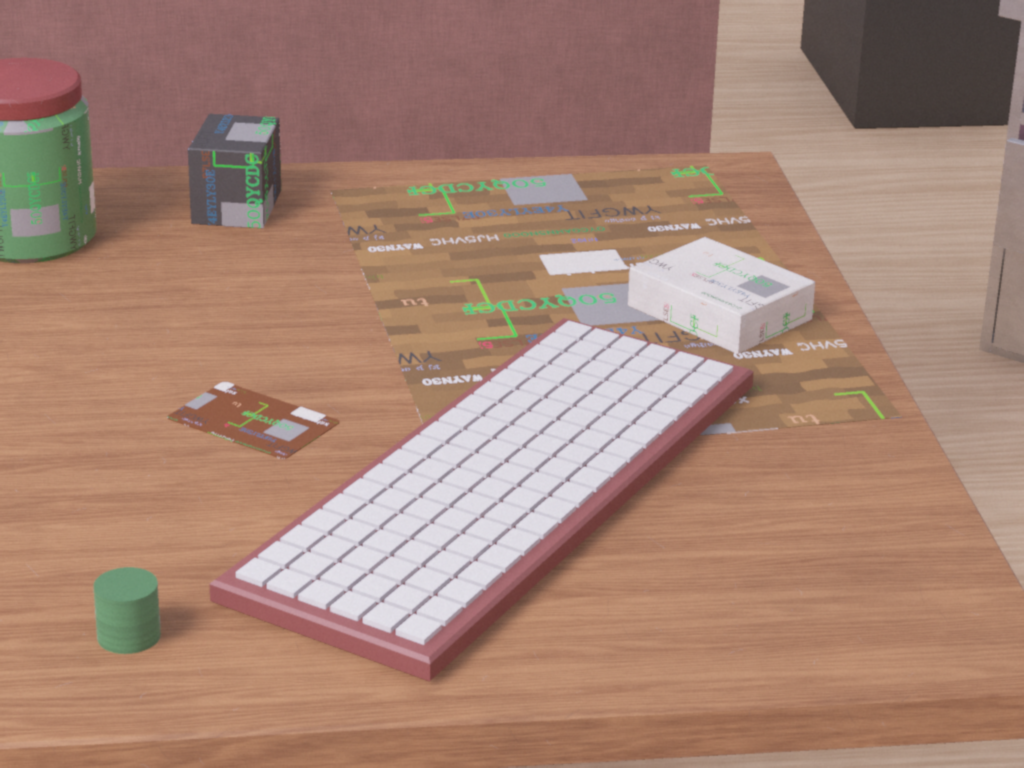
> depth of the cylinder at (127, 610)
[metres] Return JSON.
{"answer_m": 1.11}
> How far off is the surface at (861, 413) from whoever took this picture? [metres] Return JSON.
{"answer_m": 1.35}
> Give me the depth of the card at (253, 420). [metres] Return JSON.
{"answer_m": 1.33}
> From the box at (721, 294), how far is the cylinder at (127, 610)? [metres] Return JSON.
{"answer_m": 0.48}
> Compute the depth of the box at (721, 294) in camera coordinates. [metres] Return JSON.
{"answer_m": 1.43}
> What distance is the surface at (216, 697) from the camera at? [metres] Return JSON.
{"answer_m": 1.09}
> Looking at this photo, is the surface at (680, 383) or the surface at (397, 765) farther from where the picture was taken? Return JSON.
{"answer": "surface at (680, 383)"}
> From the camera, how far is the surface at (545, 348)? [metres] Return JSON.
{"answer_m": 1.38}
